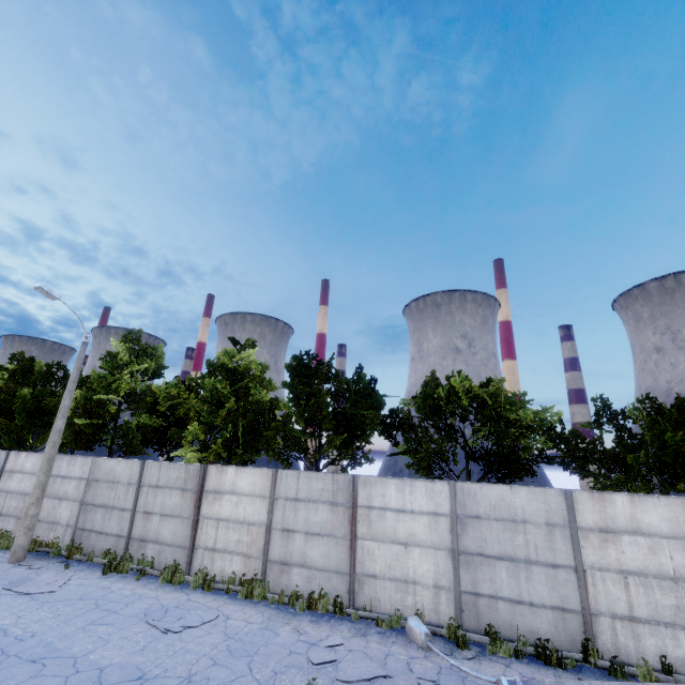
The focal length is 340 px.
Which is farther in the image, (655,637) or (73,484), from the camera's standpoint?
(73,484)

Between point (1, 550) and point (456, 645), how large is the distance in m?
17.4

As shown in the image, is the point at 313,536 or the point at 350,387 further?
the point at 350,387

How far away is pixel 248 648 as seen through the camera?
309 inches

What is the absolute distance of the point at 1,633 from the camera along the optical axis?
7887mm

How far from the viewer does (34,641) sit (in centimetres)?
762

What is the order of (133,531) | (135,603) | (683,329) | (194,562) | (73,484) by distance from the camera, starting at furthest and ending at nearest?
(683,329) > (73,484) > (133,531) > (194,562) > (135,603)

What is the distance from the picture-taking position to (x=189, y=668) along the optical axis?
22.9 ft

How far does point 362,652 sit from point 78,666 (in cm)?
588

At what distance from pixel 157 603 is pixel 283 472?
16.1 ft

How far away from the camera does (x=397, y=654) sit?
26.0 feet

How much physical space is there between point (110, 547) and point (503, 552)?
14308mm

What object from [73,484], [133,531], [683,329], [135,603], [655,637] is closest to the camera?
[655,637]

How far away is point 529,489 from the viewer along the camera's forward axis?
31.7ft

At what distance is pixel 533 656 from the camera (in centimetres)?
813

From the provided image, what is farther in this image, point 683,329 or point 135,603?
point 683,329

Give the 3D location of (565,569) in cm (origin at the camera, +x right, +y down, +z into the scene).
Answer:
(577, 588, 886)

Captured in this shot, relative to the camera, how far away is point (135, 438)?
65.8ft

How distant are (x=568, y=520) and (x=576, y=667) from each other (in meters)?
3.05

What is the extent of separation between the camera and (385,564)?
10.2m

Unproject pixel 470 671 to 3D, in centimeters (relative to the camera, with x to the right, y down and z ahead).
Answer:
(264, 678, 706)

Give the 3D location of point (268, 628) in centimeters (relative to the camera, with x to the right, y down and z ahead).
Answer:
(-190, 733, 877)

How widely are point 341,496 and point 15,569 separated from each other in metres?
11.6
